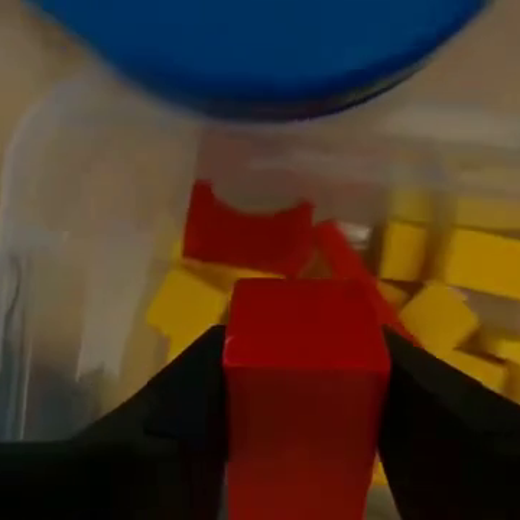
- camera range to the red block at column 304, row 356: 8.1 cm.
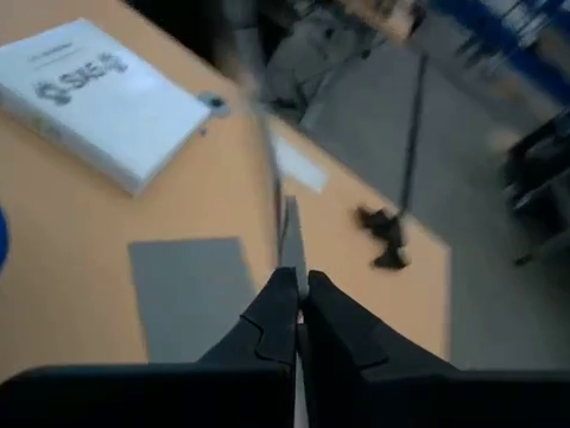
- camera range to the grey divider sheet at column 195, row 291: 55.4 cm.
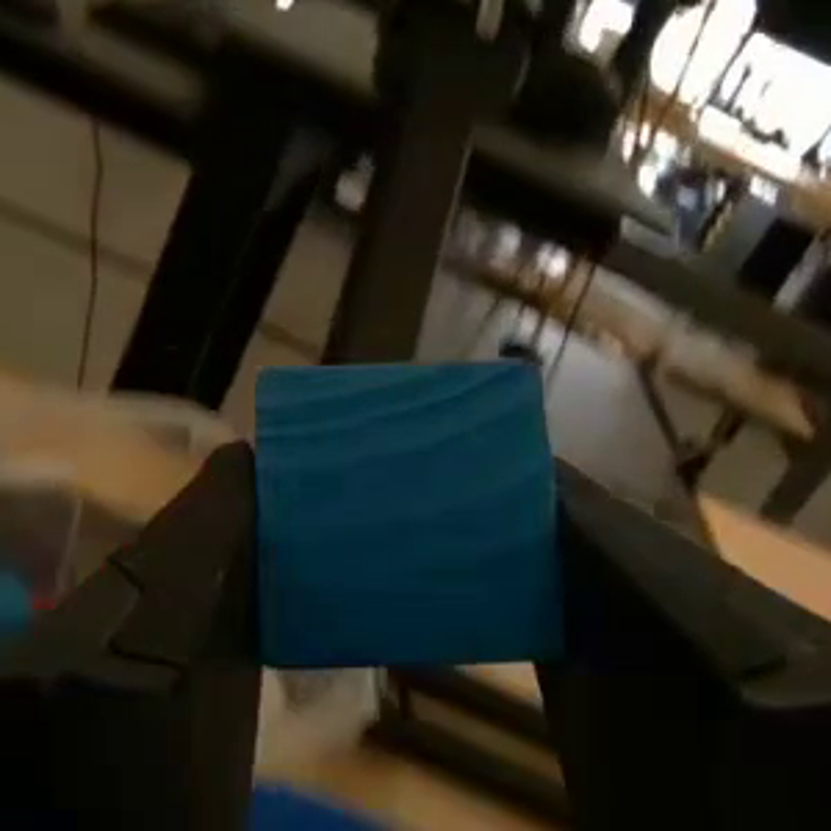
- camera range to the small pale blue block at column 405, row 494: 9.0 cm.
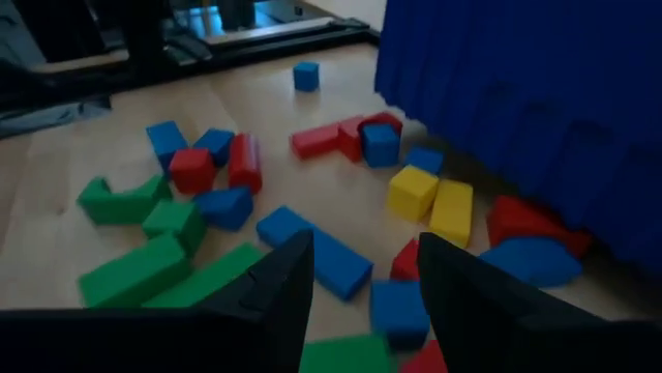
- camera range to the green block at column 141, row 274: 20.5 cm.
